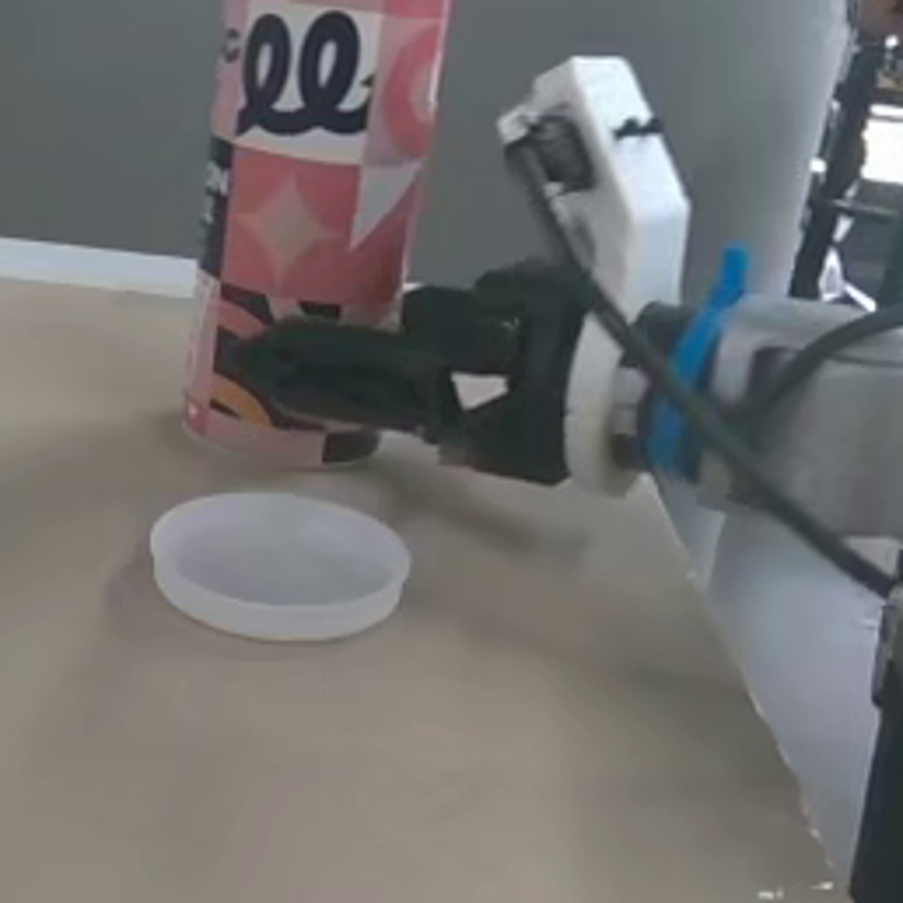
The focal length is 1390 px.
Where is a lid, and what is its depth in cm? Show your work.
Location: (274, 558)
Edge pixels: (152, 567), (411, 567)
Size in the image = 411 - 152 = 259 px
Physical size ≈ 7.0 cm
Distance from the camera = focal length · physical size / size in the image = 1390 · 7.0 / 259 = 37.6 cm
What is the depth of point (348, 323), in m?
0.43
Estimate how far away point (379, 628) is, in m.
0.37
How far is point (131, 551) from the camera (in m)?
0.39
